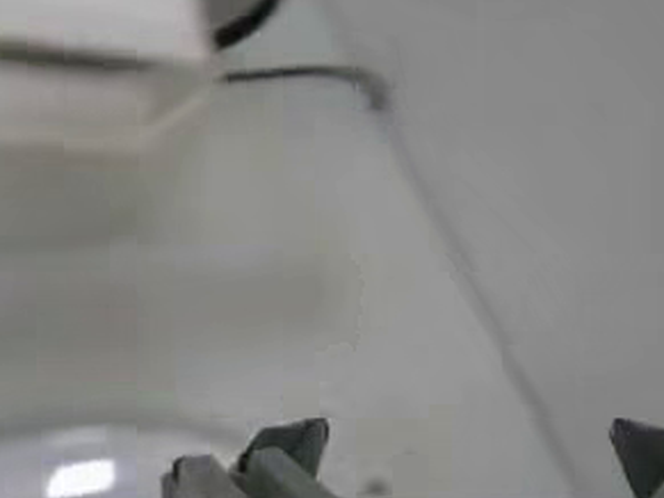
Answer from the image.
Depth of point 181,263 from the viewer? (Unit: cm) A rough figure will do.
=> around 42 cm
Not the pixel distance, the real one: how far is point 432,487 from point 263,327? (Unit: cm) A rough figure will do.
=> around 13 cm
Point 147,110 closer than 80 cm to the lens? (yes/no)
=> yes
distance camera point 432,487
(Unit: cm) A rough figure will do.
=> around 42 cm
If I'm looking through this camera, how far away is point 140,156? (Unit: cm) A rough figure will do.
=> around 44 cm
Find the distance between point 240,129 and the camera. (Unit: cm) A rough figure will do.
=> around 48 cm
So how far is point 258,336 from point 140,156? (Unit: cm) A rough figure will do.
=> around 12 cm
